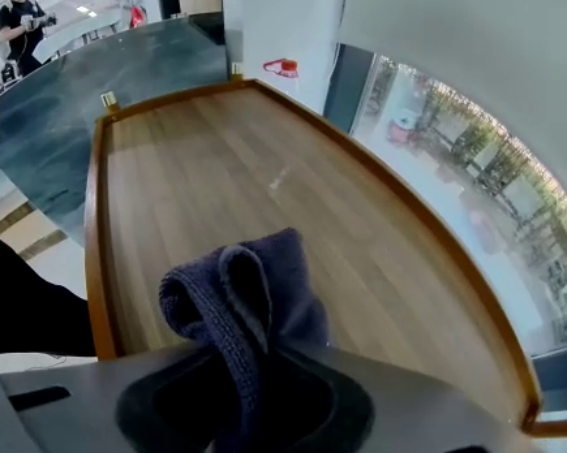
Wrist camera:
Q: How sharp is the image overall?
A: It is somewhat soft and blurry, especially toward the edges and in the background.
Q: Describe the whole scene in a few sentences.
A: A wrist or gripper camera looks over a wood-grain surface with a raised brown rim, and a dark blue cloth is bunched up at the gripper. A dark tabletop is at the upper left, where part of a person in dark clothing can be seen. On the right, a window looks out on greenery.
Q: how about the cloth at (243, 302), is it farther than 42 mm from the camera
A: yes
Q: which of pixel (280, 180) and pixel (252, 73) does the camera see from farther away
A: pixel (252, 73)
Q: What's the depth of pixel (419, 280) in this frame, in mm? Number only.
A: 156
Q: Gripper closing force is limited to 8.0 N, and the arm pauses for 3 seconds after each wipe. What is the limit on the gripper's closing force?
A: 8.0 N
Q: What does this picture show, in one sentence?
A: A gripper holds a dark blue cloth over a rimmed wood-grain surface in a bright room.
